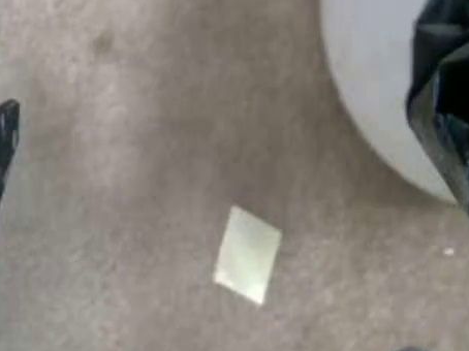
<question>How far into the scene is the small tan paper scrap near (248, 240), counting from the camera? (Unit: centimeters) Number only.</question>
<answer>34.2</answer>
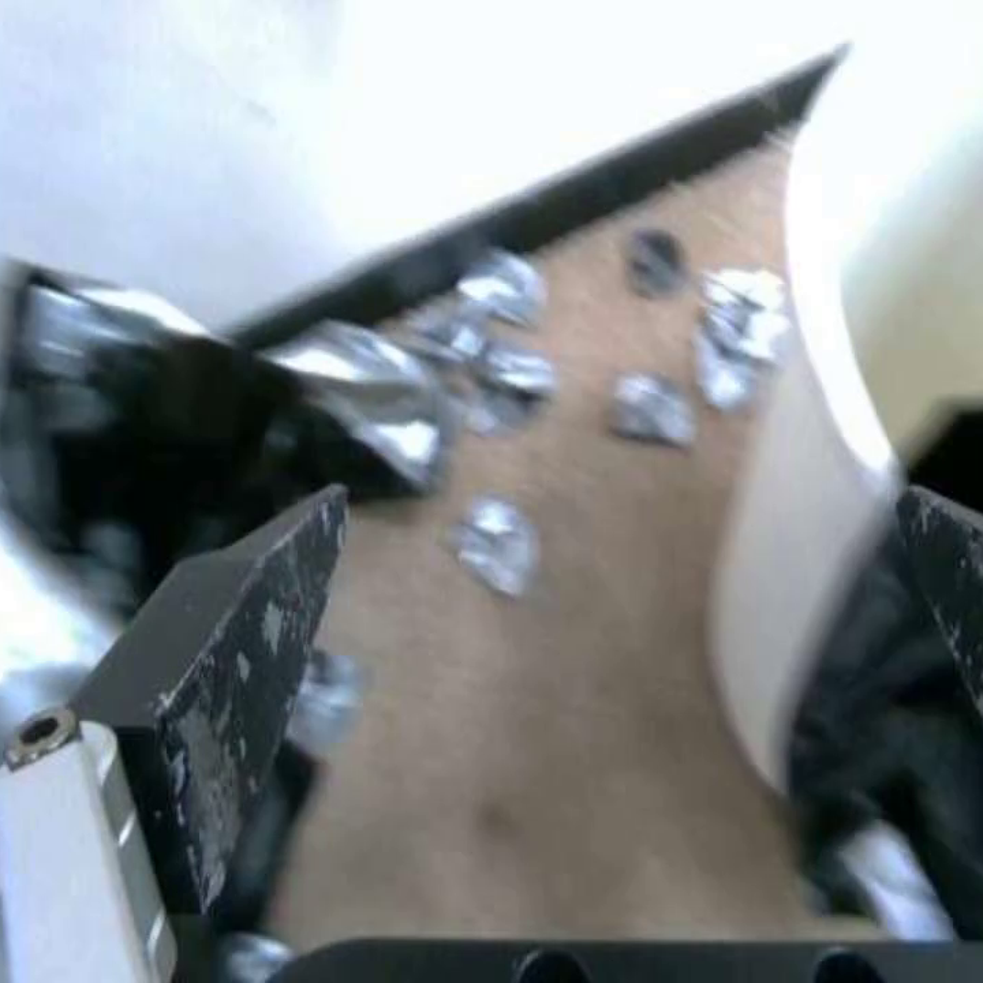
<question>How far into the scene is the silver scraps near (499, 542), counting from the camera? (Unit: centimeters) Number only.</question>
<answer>49.1</answer>
